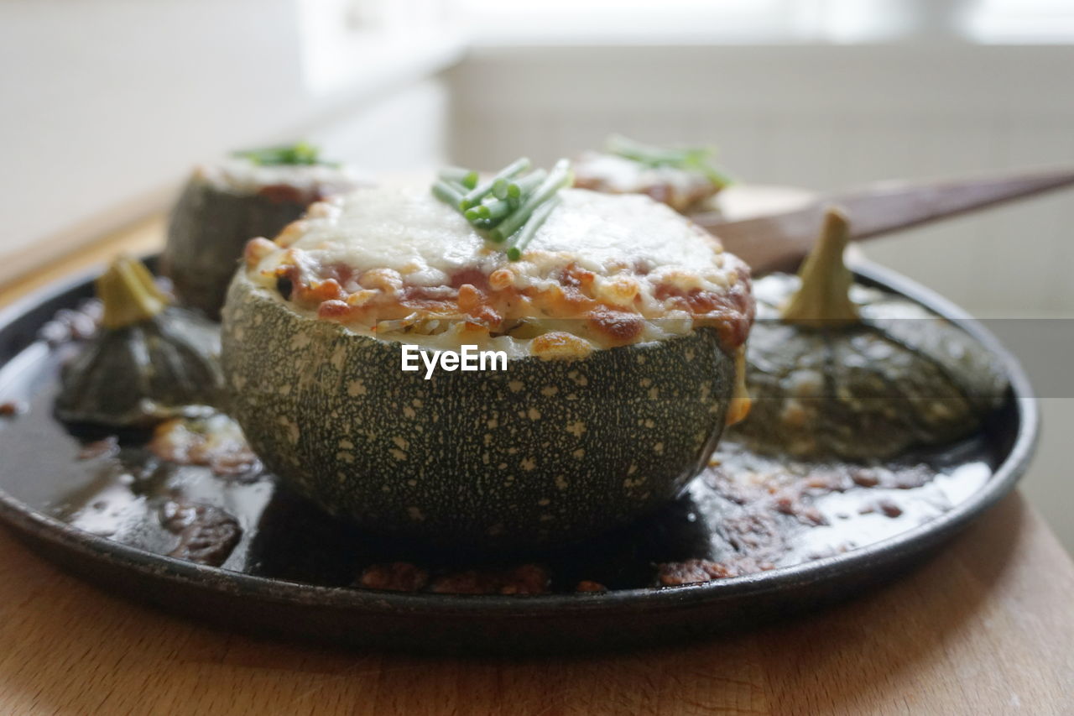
what depth is the squash stem at 825,280 at
40.0 centimeters
Say the depth of the melted cheese topping at 497,294.
31.3 centimeters
How far away from the viewer does the stuffed round squash at 520,424 sit?
31.0 centimeters
What's the camera's distance to the spot at 670,310?
32.0 centimeters
In this picture, how far from the camera is the spot at 12,200?
47.7 centimeters
How far back from the lens is the spot at 340,267?
32.6 centimeters
distance camera the spot at 418,313
31.0 centimeters
Kindly provide the distance between the squash stem at 825,280 and the stuffed round squash at 520,424.
12.6 centimeters
